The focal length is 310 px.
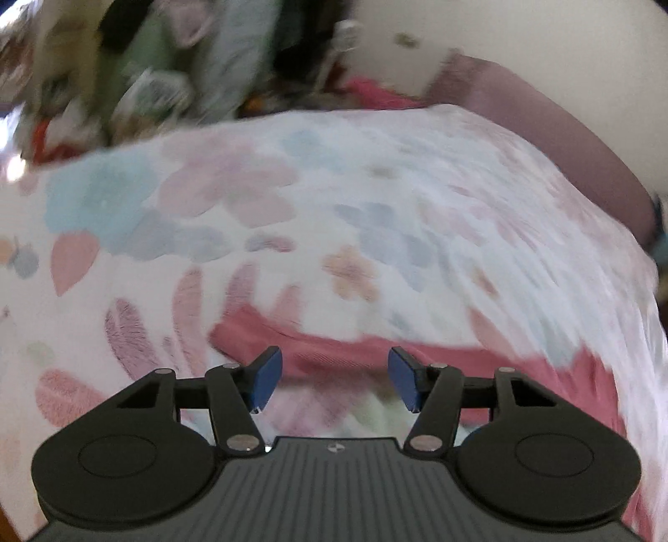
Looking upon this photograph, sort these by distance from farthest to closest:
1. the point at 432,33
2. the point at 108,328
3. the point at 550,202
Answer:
the point at 432,33, the point at 550,202, the point at 108,328

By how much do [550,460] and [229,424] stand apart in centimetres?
7.4

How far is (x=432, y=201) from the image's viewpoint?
61.0cm

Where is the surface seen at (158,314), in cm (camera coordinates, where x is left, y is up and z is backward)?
(15.9, -3.3, -24.9)

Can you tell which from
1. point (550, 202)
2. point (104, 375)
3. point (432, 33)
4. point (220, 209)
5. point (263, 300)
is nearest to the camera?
point (104, 375)

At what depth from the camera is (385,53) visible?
74.50 inches

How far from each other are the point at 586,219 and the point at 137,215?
1777mm

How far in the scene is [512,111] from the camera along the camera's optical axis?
144.2 centimetres

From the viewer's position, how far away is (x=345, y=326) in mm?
322

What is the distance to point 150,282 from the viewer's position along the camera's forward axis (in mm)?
269

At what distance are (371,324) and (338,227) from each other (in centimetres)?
15.1

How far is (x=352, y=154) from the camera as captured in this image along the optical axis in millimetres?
627

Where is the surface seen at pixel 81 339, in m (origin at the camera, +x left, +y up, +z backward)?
(0.217, -0.052, -0.199)

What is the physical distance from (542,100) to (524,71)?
0.306m

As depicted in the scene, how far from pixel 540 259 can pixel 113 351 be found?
87.5cm

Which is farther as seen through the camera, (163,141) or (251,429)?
(163,141)

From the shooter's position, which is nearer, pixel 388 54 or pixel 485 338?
pixel 485 338

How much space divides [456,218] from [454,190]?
157 millimetres

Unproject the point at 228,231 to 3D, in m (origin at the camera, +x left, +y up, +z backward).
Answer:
(0.126, 0.057, -0.357)

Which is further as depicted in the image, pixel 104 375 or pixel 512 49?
pixel 512 49

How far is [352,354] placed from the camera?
0.265 m

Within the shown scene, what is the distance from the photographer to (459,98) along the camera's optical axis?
1.564 metres

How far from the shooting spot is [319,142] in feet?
2.010
